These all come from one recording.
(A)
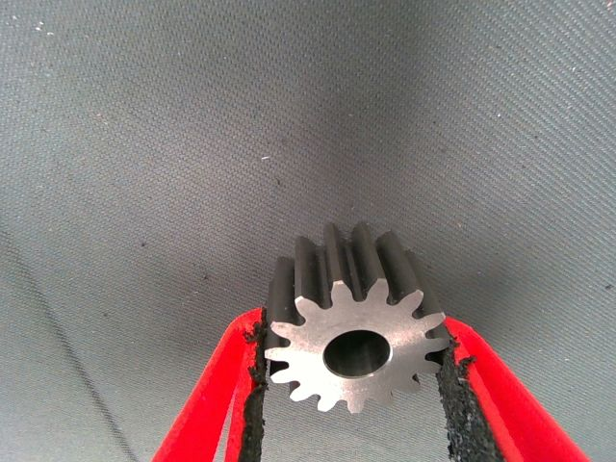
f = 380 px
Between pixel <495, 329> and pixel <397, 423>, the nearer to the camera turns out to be pixel <495, 329>.
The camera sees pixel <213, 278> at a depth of 102 millimetres.
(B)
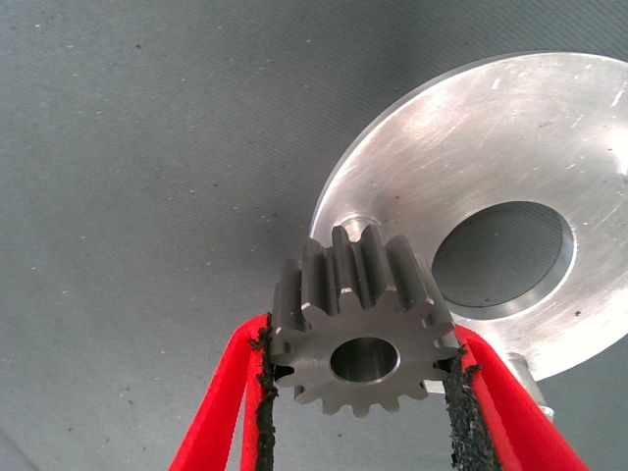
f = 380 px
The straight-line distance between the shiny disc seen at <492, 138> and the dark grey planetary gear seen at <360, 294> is 68 millimetres.
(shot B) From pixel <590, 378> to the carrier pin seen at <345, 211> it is 147 millimetres.
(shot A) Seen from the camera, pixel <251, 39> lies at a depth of 74 millimetres.
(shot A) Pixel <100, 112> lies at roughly 79 millimetres from the camera.
